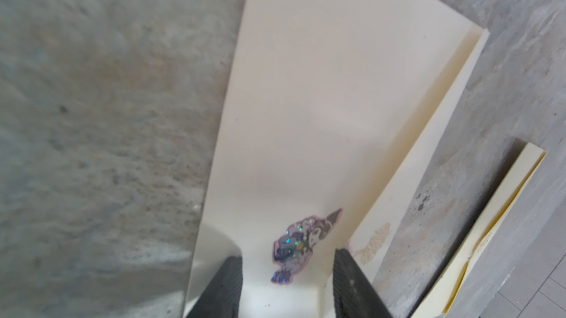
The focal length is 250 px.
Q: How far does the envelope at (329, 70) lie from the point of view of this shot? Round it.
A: Approximately 3 inches
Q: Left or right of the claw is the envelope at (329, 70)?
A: Right
